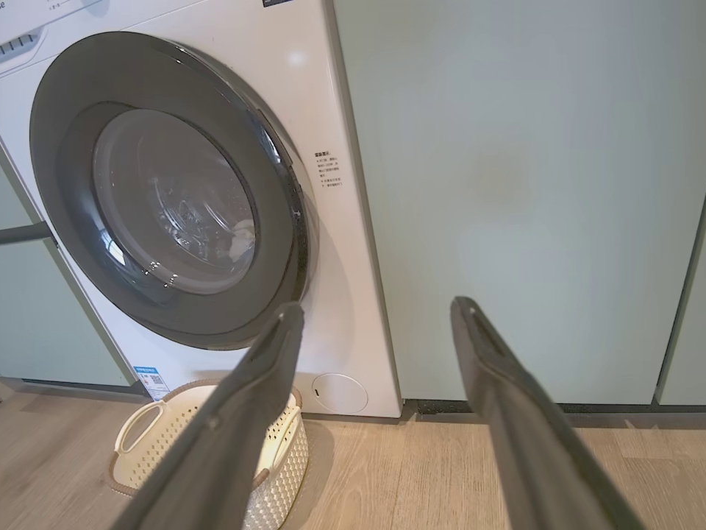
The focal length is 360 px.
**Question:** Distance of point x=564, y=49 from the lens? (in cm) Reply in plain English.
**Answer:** The range from the camera to point x=564, y=49 is 35.3 cm.

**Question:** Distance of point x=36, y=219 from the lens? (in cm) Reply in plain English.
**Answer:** The range from the camera to point x=36, y=219 is 67.3 cm.

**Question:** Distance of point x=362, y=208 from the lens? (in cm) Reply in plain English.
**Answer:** The range from the camera to point x=362, y=208 is 49.5 cm.

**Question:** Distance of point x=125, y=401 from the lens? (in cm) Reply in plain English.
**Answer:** The range from the camera to point x=125, y=401 is 94.2 cm.

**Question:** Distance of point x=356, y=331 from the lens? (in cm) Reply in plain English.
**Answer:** The range from the camera to point x=356, y=331 is 59.9 cm.

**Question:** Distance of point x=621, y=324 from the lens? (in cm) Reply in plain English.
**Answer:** The range from the camera to point x=621, y=324 is 47.8 cm.

